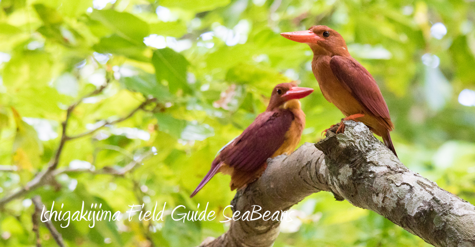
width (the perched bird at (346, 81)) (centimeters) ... 6.5
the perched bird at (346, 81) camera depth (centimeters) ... 69.3
